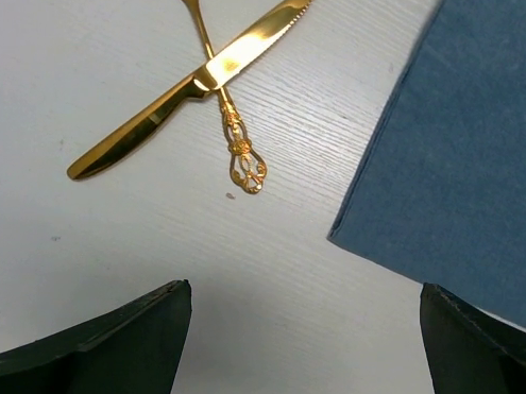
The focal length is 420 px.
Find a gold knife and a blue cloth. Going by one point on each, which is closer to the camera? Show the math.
Gold knife: pixel (252, 44), depth ≈ 28.6 cm
Blue cloth: pixel (471, 198), depth ≈ 33.0 cm
Comparison: 28.6 < 33.0
Answer: gold knife
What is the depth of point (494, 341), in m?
0.091
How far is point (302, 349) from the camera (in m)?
0.322
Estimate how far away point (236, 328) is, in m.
0.311
